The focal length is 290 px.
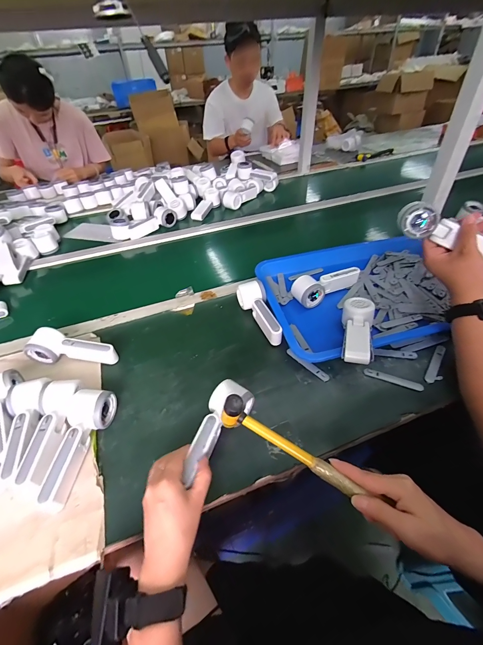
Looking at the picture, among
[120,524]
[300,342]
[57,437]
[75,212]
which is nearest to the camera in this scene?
[120,524]

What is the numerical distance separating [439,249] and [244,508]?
76.4cm

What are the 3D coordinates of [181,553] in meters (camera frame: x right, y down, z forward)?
(-0.065, 0.249, 0.311)

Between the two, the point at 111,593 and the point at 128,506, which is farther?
the point at 128,506

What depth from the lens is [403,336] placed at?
560 mm

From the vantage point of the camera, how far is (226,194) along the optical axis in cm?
106.6

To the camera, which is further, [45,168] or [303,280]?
[45,168]

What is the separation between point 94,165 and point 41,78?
16.42 inches

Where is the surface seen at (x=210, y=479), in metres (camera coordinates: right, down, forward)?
(-0.040, 0.197, 0.363)

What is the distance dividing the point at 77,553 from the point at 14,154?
174.0 cm

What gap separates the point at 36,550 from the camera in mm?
361

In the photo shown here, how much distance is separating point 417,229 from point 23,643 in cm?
125.4

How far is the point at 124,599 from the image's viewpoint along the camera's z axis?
28.7cm

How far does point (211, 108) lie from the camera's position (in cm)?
170.2

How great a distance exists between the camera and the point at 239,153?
1218 mm

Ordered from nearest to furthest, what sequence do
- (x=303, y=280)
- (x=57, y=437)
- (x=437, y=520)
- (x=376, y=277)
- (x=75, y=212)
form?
(x=437, y=520) < (x=57, y=437) < (x=303, y=280) < (x=376, y=277) < (x=75, y=212)

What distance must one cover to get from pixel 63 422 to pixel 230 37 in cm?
182.2

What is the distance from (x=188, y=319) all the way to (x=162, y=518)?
398 millimetres

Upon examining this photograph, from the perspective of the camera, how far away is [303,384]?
0.517m

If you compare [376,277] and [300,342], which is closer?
[300,342]

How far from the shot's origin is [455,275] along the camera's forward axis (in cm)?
50.2

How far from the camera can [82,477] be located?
415 millimetres

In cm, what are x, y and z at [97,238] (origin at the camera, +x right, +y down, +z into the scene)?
(-48.7, -28.5, 97.8)
